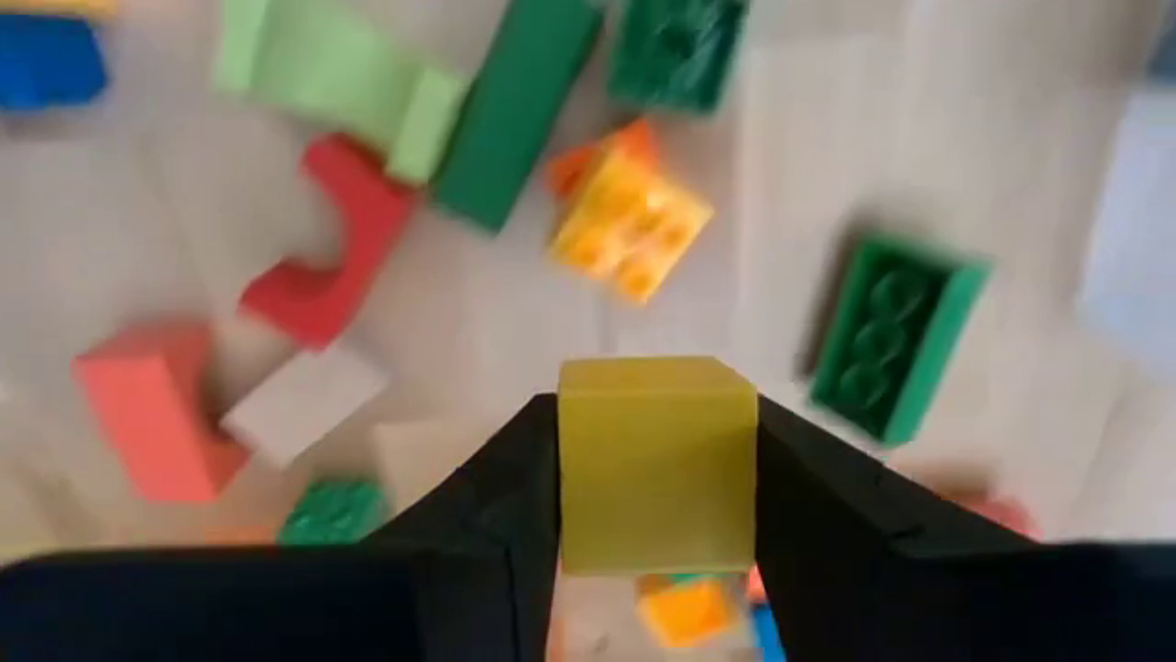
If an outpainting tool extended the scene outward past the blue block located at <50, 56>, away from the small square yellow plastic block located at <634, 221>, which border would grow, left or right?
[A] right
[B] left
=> B
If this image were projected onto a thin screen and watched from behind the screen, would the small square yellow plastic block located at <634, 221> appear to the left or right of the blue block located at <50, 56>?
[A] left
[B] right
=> A
